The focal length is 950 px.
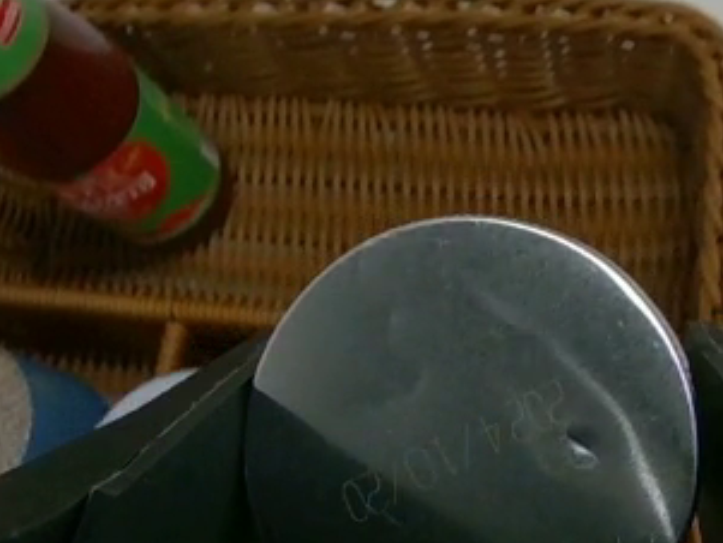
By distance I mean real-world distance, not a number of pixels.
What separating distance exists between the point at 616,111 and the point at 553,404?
27.4 centimetres

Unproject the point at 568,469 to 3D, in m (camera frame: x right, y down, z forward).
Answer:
(0.024, 0.023, 0.108)

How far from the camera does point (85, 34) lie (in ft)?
0.993

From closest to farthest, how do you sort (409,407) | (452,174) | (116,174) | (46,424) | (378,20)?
(409,407)
(46,424)
(116,174)
(378,20)
(452,174)

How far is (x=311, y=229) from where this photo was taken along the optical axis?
386mm

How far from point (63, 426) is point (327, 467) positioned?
0.668 ft

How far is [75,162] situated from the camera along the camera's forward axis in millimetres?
315

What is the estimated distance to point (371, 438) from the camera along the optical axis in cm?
11.5

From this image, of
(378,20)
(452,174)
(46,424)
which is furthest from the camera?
(452,174)

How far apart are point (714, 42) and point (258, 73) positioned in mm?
183

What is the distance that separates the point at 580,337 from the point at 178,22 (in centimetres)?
29.8

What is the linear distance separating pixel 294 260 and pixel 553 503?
281mm

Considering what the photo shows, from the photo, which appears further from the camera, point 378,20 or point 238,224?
point 238,224

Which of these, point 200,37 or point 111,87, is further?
point 200,37

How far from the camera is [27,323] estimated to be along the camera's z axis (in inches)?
14.62

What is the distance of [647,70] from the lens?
33.6cm

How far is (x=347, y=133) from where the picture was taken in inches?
15.53

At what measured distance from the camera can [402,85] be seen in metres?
0.379

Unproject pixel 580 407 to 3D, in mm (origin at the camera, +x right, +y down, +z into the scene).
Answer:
(26, 16, 109)

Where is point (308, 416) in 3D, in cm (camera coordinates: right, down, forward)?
(-0.6, 1.7, 11.8)

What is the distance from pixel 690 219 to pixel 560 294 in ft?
0.812

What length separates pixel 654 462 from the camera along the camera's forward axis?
10.6 centimetres

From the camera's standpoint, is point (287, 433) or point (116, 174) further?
point (116, 174)
